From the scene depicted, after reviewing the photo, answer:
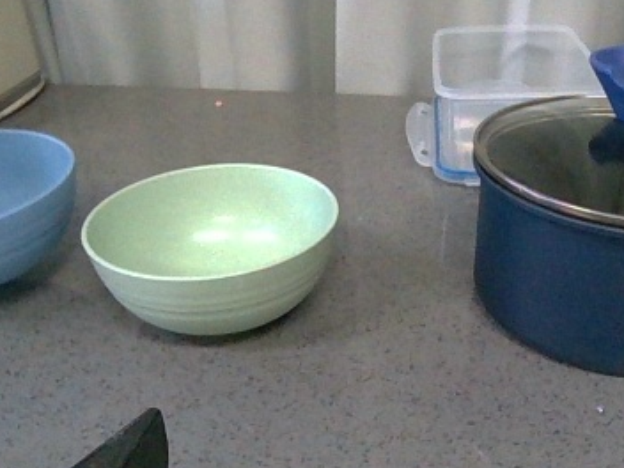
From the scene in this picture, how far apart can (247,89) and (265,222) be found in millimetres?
371

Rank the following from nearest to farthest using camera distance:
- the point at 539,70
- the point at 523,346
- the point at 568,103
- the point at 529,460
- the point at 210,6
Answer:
the point at 529,460 < the point at 523,346 < the point at 568,103 < the point at 539,70 < the point at 210,6

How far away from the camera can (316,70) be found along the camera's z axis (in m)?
0.774

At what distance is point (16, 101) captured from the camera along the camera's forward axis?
0.747 meters

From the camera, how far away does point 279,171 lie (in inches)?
17.21

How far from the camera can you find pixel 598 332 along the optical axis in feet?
1.059

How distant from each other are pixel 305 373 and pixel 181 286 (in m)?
0.075

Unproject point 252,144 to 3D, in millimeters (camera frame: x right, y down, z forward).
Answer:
(-51, -79, 641)

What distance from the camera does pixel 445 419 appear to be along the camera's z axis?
1.036 feet

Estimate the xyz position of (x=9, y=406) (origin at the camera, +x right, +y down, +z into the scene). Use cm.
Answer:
(-14.3, 8.3, 34.7)

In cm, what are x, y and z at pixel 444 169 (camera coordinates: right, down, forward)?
(10.3, -5.0, 54.6)

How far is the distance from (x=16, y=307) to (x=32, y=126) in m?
0.333

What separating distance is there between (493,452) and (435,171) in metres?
0.297

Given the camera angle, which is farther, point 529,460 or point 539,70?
point 539,70

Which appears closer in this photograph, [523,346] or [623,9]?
[523,346]

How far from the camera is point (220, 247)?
44.5 centimetres

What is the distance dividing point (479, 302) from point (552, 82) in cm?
37.9

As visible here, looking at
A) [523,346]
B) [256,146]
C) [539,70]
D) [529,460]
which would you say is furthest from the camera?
[539,70]

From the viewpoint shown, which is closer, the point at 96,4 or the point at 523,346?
the point at 523,346

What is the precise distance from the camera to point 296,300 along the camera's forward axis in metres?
0.370

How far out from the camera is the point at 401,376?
345mm

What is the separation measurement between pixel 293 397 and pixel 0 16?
0.557 metres

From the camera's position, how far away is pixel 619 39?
0.688m
